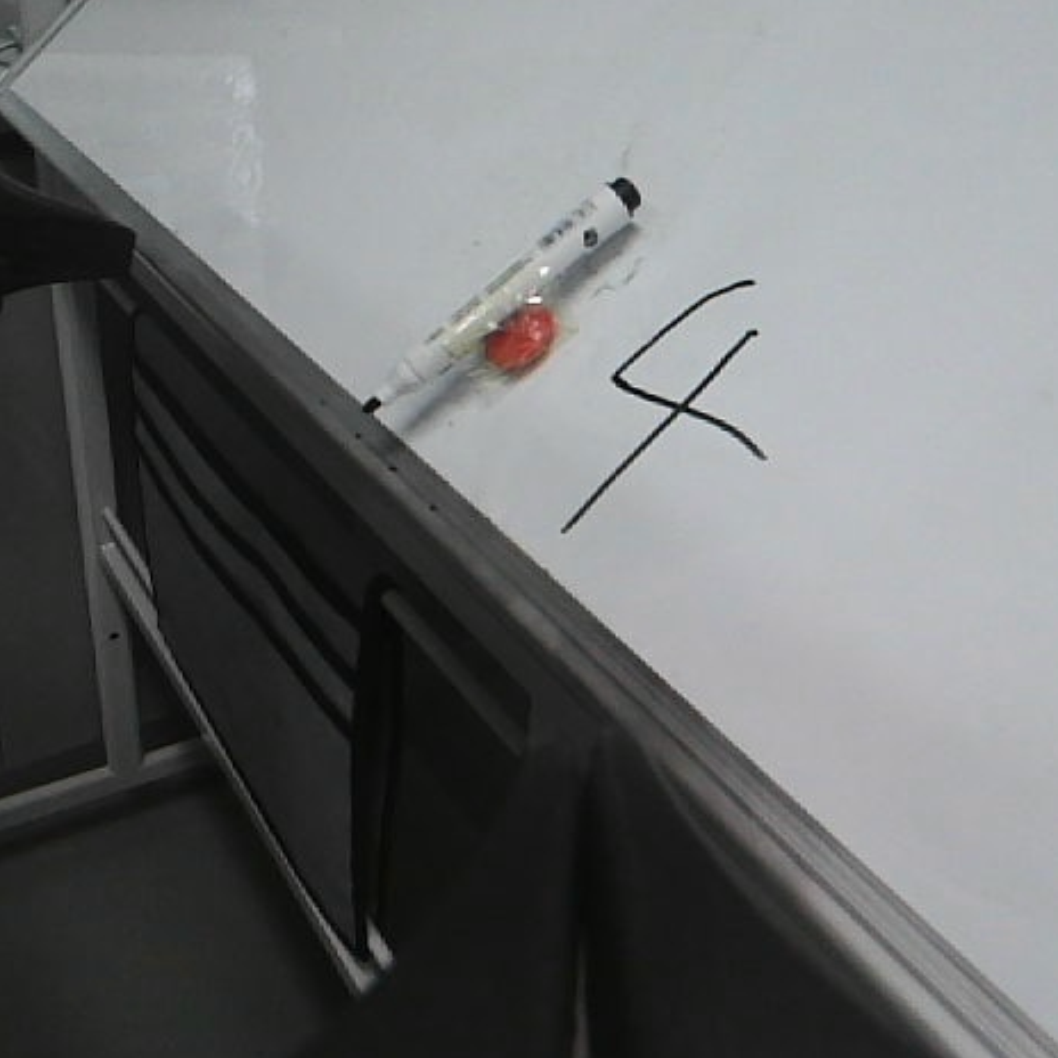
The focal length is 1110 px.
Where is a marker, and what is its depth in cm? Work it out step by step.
Location: (607, 210)
Opposite edges: (363, 408), (634, 189)
Apparent size = sqrt((634 - 363)^2 + (408 - 189)^2) = 348 px
True size: about 13.0 cm
Distance = focal length * true size / apparent size = 1110 * 13.0 / 348 = 41.5 cm
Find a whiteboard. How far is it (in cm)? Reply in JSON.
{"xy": [993, 614], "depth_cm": 28.7}
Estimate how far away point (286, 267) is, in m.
0.544
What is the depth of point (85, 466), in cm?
109.9
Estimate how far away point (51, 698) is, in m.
1.234
